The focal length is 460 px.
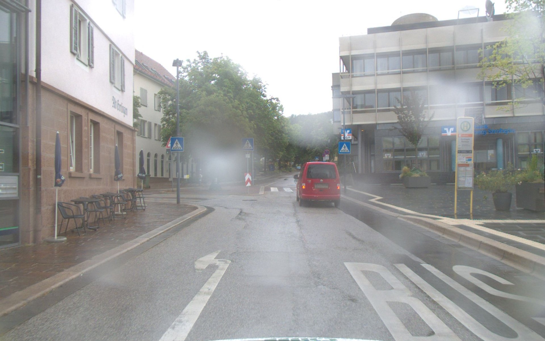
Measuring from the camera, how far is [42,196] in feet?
32.2

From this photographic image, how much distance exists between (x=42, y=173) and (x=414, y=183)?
25513mm

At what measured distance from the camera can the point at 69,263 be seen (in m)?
7.23

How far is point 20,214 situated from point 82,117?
4006 millimetres

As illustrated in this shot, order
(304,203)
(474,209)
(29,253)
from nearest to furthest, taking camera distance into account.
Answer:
(29,253) < (474,209) < (304,203)

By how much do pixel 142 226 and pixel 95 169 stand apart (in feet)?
9.63

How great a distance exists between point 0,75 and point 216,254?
577cm

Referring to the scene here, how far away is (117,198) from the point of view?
15.3 m

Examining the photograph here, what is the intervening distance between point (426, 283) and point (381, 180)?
29.7m

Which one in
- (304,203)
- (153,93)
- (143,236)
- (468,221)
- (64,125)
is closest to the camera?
(143,236)

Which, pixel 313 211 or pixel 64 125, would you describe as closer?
pixel 64 125

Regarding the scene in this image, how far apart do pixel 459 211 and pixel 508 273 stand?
8.62 meters

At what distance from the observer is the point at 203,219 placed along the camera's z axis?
13966 mm

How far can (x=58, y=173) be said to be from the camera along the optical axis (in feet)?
31.9

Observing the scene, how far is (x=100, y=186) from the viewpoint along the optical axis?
1360 centimetres

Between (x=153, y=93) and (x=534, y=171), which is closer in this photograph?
(x=534, y=171)

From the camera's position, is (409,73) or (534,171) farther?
(409,73)

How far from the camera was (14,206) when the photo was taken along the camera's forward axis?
30.9ft

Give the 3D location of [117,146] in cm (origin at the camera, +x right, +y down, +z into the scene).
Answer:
(-515, -66, 1480)

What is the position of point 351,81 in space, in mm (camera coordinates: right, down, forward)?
(7634, -8339, 46858)

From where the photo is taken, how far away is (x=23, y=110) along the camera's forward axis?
927cm

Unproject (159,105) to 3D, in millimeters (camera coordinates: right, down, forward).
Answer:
(-10964, -5510, 42864)

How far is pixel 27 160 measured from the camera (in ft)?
30.6
